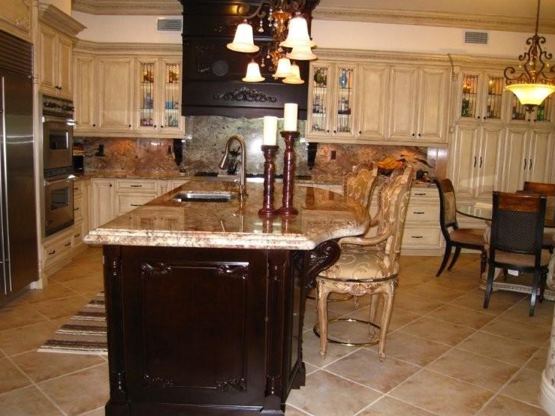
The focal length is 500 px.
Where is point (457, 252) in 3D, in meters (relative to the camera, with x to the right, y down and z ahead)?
(1.85, 0.46, 5.12)

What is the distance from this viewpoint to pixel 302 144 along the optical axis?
637 centimetres

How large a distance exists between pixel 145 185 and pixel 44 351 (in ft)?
9.76

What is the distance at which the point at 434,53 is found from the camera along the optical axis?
6.08 m

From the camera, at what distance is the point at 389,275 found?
2951mm

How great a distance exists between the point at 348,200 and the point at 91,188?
3.59 m

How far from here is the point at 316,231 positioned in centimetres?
211

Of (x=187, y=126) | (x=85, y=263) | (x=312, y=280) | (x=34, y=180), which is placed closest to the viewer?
(x=312, y=280)

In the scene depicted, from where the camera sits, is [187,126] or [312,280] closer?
[312,280]

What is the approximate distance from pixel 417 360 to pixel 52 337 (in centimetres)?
234

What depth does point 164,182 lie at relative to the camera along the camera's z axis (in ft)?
19.0

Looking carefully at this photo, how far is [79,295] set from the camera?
4.11 meters

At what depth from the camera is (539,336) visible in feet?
11.6

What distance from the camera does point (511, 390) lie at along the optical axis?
2743mm

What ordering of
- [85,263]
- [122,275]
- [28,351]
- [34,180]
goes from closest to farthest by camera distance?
1. [122,275]
2. [28,351]
3. [34,180]
4. [85,263]

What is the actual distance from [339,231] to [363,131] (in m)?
4.02

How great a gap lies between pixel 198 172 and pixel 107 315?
4.26 m

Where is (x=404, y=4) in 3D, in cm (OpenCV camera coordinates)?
(143, -230, 564)

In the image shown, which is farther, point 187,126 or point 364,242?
point 187,126

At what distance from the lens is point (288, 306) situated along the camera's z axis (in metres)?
2.19

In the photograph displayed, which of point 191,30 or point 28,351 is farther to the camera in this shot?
point 191,30

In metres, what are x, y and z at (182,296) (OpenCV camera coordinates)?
(-0.41, 0.38, 2.13)

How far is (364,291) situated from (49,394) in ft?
5.84
